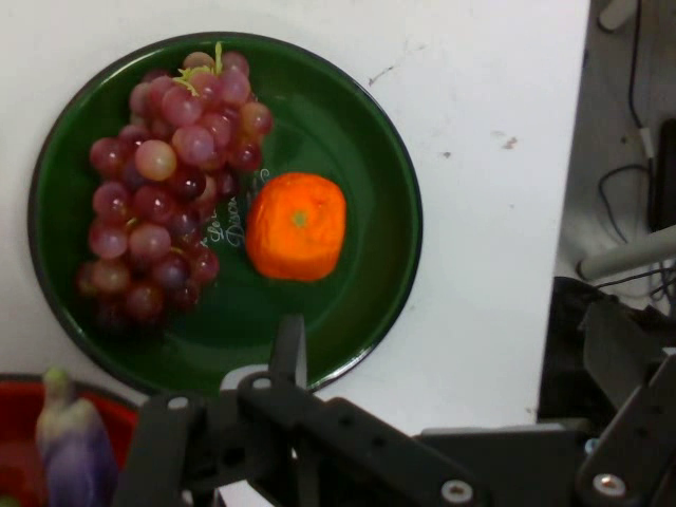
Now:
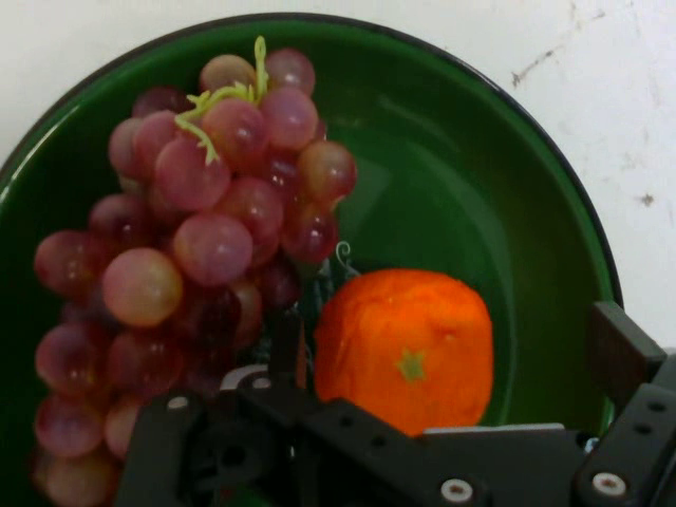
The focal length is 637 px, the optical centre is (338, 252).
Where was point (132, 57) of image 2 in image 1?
[142, 51]
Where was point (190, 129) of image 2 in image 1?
[182, 82]
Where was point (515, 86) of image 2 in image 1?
[370, 85]
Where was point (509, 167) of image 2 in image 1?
[362, 127]
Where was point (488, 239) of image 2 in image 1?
[351, 171]
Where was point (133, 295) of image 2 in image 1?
[152, 160]
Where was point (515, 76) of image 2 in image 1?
[370, 80]
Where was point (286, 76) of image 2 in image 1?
[232, 67]
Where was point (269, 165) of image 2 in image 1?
[223, 110]
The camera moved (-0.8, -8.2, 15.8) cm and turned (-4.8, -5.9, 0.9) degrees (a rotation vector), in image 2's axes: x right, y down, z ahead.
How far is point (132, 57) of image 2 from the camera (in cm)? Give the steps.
Same point in image 1: (142, 51)
Lens distortion: small
With the camera's turn undone = (142, 51) rotated by (4.8, 5.9, -0.9) degrees = (204, -1)
Parallax in x = 204 - 132 = 72 px
Pixels from centre = 204 - 338 = -134 px
Depth = (focal length * move right - pixels from centre * move ahead) / parallax = (637 * (-0.8) - (-134) * 15.8) / 72 = (-509.6 - (-2117.2)) / 72 = 1607.6 / 72 = 22.3 cm
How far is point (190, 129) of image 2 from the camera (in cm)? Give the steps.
Same point in image 1: (182, 82)
Lens distortion: small
With the camera's turn undone = (182, 82) rotated by (4.8, 5.9, -0.9) degrees = (244, 29)
Parallax in y = 29 - 129 = -100 px
Pixels from centre = 29 - 252 = -223 px
Depth = (focal length * move down - pixels from centre * move ahead) / parallax = (637 * (-8.2) - (-223) * 15.8) / (-100) = (-5223.4 - (-3523.4)) / (-100) = -1700 / (-100) = 17.0 cm
